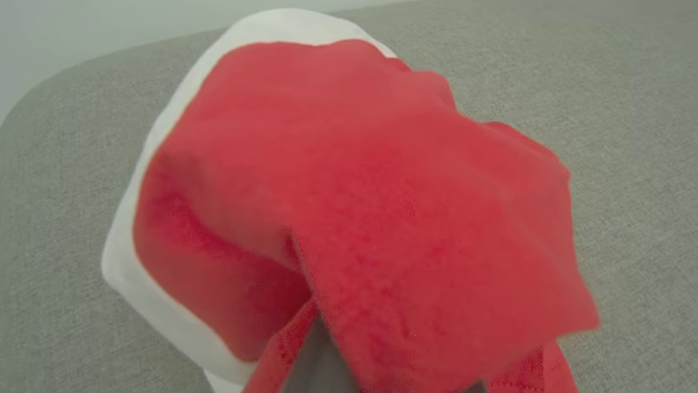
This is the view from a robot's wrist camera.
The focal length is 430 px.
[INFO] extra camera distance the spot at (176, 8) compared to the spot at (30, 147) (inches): 6.0
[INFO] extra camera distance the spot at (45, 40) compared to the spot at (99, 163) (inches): 6.6
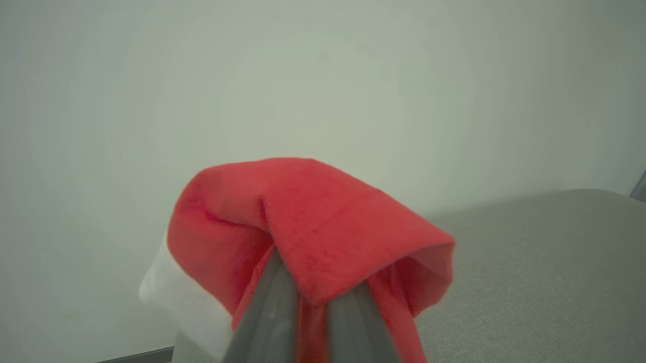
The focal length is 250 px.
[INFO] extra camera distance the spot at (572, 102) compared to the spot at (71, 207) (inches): 3.1
